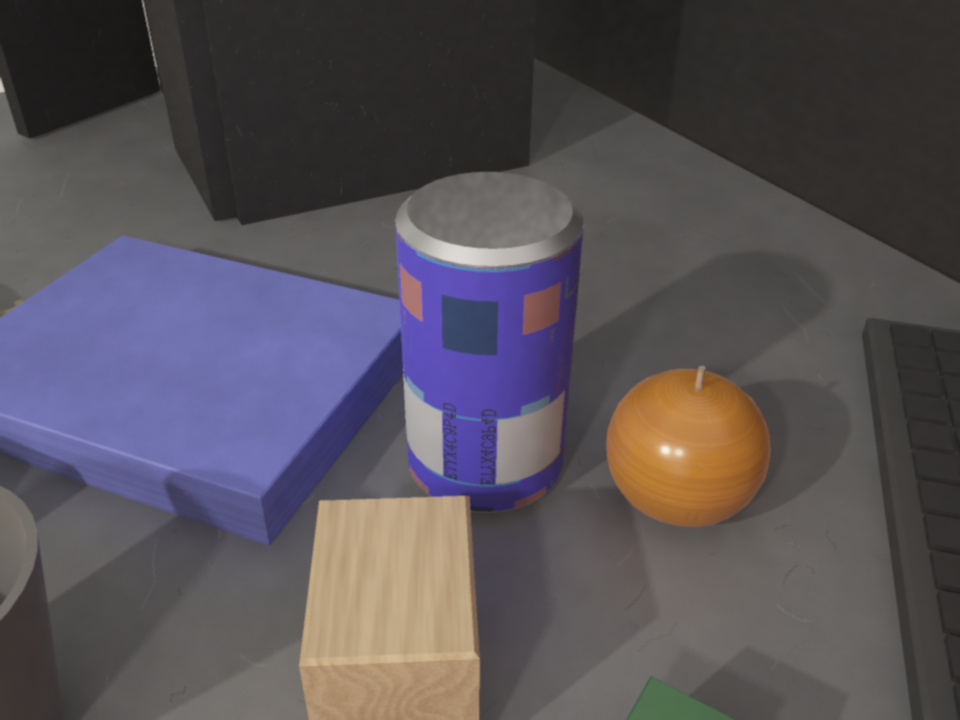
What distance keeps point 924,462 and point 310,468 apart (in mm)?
249

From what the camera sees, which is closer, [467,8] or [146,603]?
[146,603]

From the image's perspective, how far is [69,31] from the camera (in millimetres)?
653

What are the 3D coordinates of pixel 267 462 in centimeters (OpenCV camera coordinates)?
(-8.2, 4.0, 35.0)

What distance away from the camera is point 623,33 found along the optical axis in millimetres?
774

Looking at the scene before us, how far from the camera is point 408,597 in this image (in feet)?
0.874

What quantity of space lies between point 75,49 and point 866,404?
1.924 ft

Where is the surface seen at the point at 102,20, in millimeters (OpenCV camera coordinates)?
(-279, -251, 672)

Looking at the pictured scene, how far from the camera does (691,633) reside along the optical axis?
1.053ft

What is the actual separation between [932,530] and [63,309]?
0.391m

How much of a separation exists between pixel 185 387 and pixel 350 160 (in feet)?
0.759

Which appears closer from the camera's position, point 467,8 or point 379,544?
point 379,544

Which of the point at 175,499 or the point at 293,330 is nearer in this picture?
the point at 175,499

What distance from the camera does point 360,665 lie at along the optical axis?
0.821 feet

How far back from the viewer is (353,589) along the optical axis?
10.58 inches

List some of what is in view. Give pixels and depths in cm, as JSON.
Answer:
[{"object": "box", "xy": [194, 381], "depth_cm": 39.1}]

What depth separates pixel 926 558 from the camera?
33.2 centimetres

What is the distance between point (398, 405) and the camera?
0.421 metres
